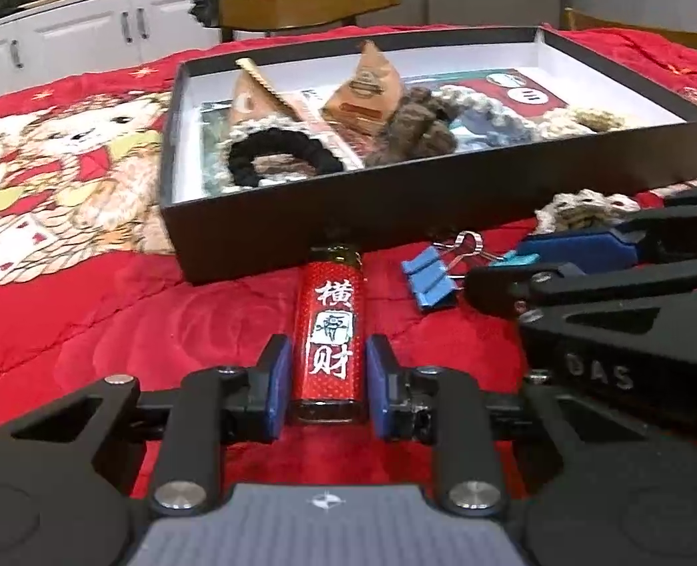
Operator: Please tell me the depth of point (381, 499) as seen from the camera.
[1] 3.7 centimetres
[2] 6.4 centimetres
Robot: 2
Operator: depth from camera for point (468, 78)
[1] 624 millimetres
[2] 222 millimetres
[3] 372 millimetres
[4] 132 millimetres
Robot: 3
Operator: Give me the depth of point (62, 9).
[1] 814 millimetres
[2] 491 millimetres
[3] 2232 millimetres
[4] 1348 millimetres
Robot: 4
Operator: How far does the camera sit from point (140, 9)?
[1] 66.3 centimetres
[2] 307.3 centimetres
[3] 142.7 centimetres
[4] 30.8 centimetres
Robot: 3
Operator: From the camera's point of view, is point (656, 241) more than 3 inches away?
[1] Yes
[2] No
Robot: 1
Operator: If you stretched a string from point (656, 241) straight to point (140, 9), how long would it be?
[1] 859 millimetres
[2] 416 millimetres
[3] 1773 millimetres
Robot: 3
